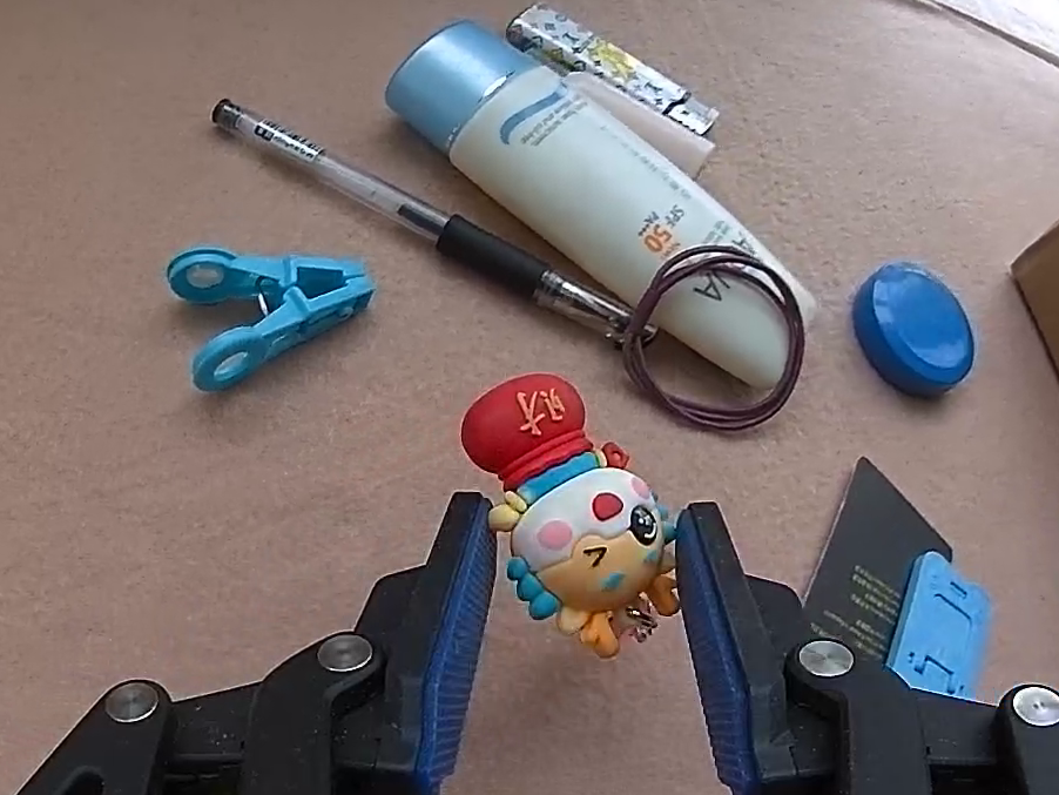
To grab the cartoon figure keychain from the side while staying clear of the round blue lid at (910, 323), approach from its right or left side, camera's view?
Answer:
left
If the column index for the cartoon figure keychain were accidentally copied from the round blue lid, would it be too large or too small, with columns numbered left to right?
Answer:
too large
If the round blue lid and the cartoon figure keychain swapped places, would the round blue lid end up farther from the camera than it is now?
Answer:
no
